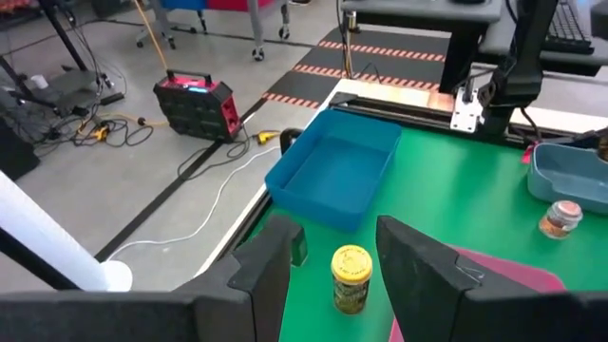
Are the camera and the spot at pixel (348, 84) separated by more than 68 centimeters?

yes

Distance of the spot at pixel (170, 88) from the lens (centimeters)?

I'd estimate 197.2 centimeters.

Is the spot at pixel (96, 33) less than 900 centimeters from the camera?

yes

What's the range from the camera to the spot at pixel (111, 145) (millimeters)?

Its depth is about 2246 millimeters.

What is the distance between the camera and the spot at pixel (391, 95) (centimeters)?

About 82.5 centimeters.

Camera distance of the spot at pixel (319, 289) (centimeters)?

Approximately 46.8 centimeters.

